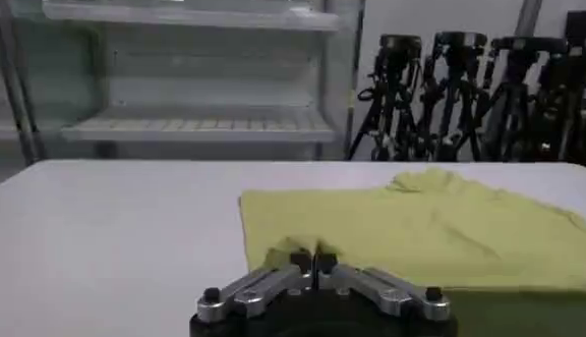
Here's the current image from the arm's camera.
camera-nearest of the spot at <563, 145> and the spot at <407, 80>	The spot at <407, 80>.
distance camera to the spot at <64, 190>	0.535 meters.
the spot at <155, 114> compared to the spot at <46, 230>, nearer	The spot at <46, 230>.
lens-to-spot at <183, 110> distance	1.344 meters.
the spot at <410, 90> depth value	1.178 meters.
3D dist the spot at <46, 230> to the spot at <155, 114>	0.921 meters.
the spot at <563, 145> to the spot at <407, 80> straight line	0.766 meters.
